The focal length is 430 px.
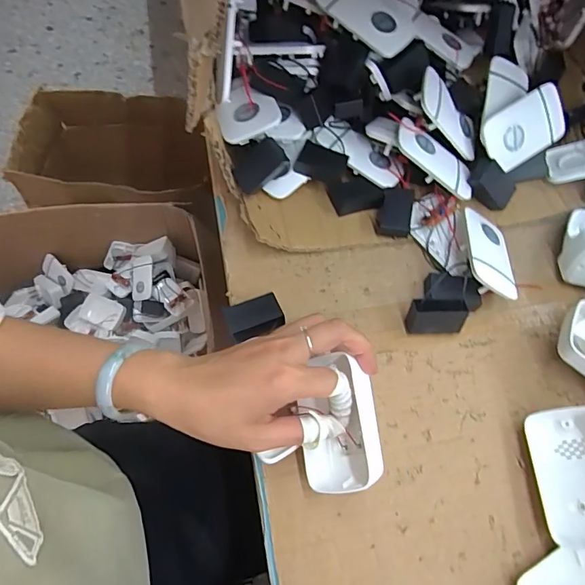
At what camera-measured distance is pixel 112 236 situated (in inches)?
37.76

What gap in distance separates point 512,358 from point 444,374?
0.068m

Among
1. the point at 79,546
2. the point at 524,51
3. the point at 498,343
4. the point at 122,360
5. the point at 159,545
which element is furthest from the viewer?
the point at 524,51

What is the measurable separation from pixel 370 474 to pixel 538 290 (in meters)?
0.264

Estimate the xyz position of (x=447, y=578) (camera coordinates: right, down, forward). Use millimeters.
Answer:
(113, 208, 313)

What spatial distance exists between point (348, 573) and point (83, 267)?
3.040ft

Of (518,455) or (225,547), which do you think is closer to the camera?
(518,455)

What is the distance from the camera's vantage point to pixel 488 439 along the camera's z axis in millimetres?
360

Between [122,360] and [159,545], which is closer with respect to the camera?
[122,360]

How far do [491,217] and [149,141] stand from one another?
1.006 m

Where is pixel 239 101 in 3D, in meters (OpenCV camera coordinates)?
(-0.050, -0.183, 0.412)

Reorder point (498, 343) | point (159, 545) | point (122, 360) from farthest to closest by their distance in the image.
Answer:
point (159, 545), point (498, 343), point (122, 360)

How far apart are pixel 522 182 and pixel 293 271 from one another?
0.271m

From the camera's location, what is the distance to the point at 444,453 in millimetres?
353

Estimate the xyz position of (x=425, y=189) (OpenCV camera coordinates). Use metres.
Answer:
(0.143, -0.111, 0.460)

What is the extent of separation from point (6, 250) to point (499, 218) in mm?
965

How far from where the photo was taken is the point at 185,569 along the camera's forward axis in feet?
1.448

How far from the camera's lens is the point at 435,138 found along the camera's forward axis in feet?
1.440

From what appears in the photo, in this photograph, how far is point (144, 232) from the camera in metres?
0.960

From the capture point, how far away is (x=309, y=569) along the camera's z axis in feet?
1.013

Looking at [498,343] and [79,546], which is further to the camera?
[498,343]

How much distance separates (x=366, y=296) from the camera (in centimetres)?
41.1

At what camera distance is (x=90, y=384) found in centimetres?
31.6
